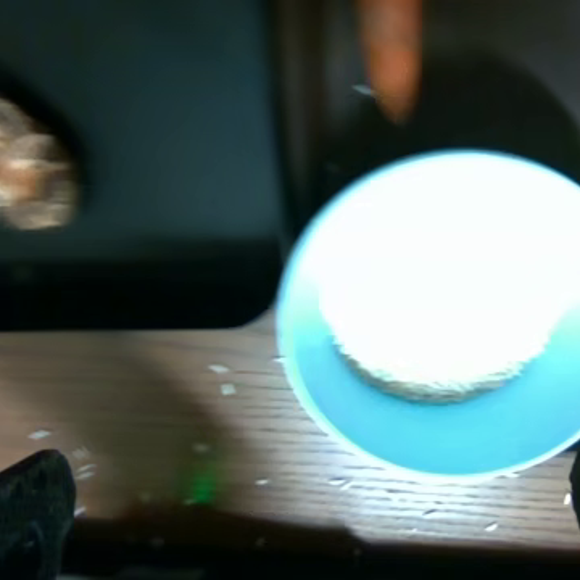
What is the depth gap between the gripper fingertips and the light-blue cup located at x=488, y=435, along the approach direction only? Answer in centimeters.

The gripper's remaining advance to be level with the light-blue cup is 8.9 centimetres.

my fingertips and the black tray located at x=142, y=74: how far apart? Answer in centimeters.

The black tray located at x=142, y=74 lies roughly 17.2 centimetres from the fingertips.

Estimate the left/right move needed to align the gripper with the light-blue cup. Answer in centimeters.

Compared with the fingertips, the light-blue cup sits off to the side by 6.6 centimetres right.

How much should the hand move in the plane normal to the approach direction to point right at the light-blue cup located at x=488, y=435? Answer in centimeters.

Aligning the claw with the light-blue cup located at x=488, y=435 in the tool frame takes 6.6 centimetres right and 6.9 centimetres down.

